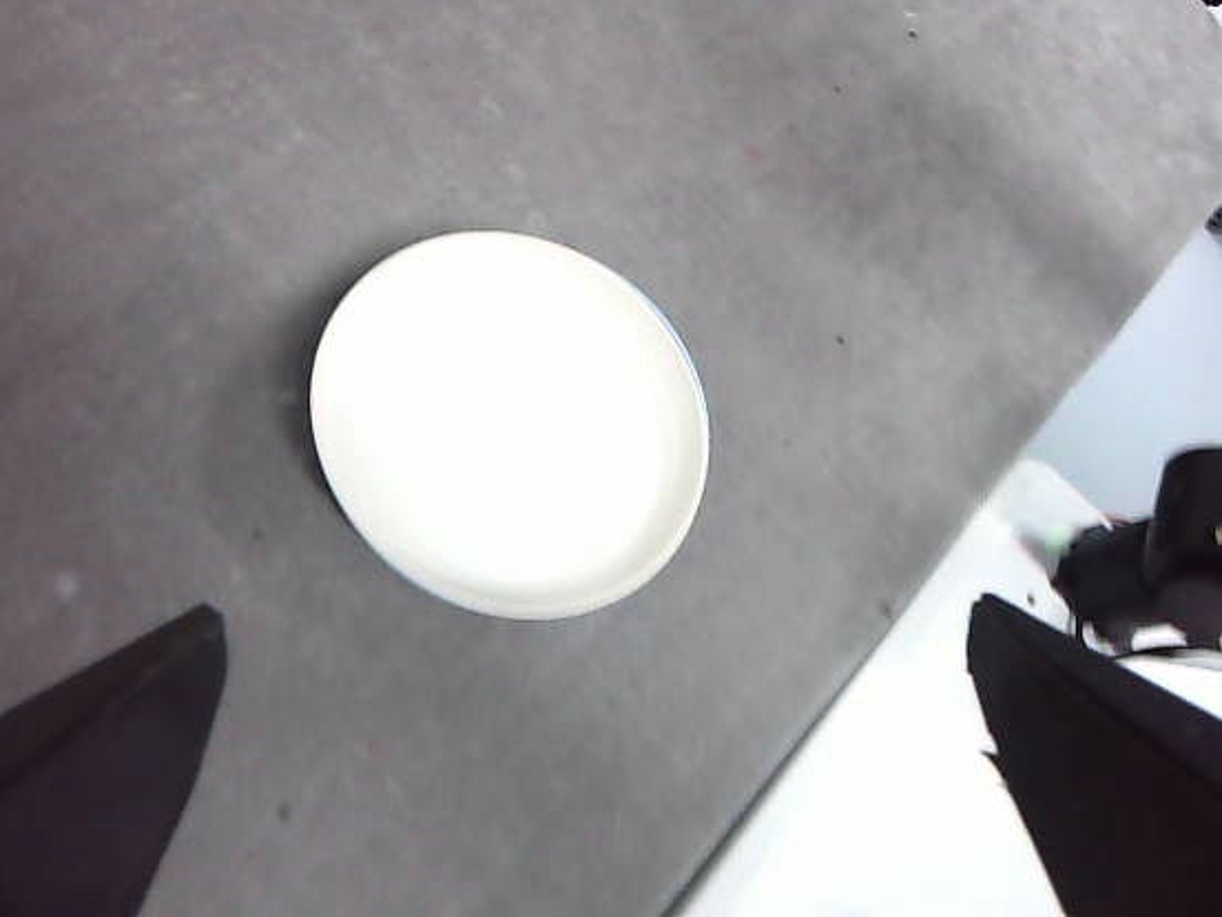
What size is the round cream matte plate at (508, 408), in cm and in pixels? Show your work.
Actual size ≈ 20.0 cm
Edges: (313, 425), (707, 425)
Size in the image = 707 - 313 = 394 px
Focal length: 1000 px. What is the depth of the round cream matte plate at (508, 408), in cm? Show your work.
Distance from the camera = focal length * actual size / size in the image = 1000 * 20.0 / 394 = 50.8 cm
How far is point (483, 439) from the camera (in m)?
0.506
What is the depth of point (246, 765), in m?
0.433
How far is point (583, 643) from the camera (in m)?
0.498
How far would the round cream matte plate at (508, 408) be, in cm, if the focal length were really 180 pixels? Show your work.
Distance from the camera = focal length * actual size / size in the image = 180 * 20.0 / 394 = 9.1 cm
